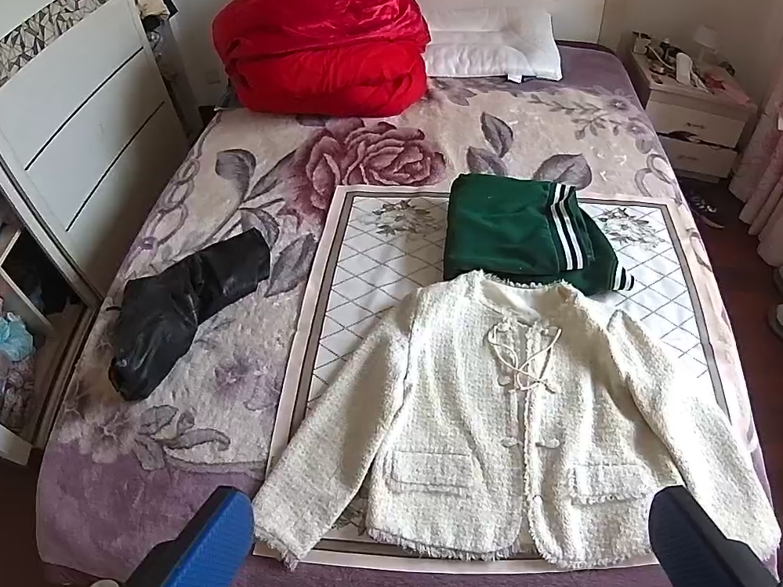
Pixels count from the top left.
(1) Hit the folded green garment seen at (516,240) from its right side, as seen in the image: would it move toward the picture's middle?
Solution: yes
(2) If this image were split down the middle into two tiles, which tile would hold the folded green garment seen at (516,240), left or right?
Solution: right
